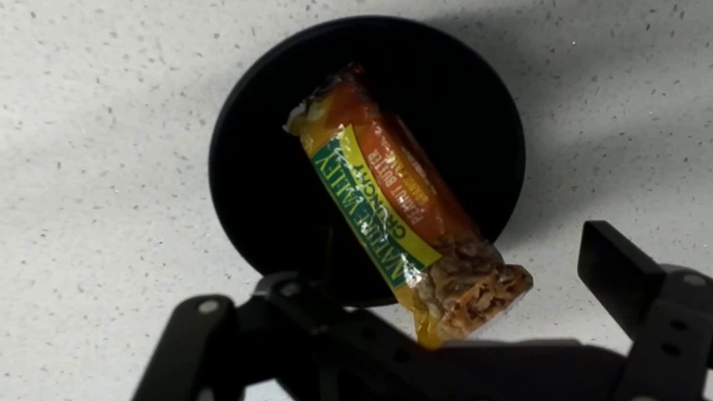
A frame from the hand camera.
Can you tell how far the snack bar at (385, 189) is from the camera?
=> It's 0.170 m away.
Estimate the true distance between the black bowl at (246, 157) and the snack bar at (385, 189).
=> Around 0.056 m.
For this image, is the camera closer to the surface at (688, 104) or not, when compared with the black bowl at (246, 157)? Write 1 for yes and 0 for no.
=> 0
Can you measure the surface at (645, 35) to the surface at (307, 319)?
=> Roughly 0.222 m in a straight line.
How far from the camera would you say the surface at (50, 194) is?
=> About 0.236 m from the camera.
Is the surface at (33, 302) more than 0.2 m from where the picture was taken? Write 1 for yes and 0 for no.
=> 1
The surface at (307, 319) is it farther from camera than the surface at (26, 129)? Write 1 for yes and 0 for no.
=> 0
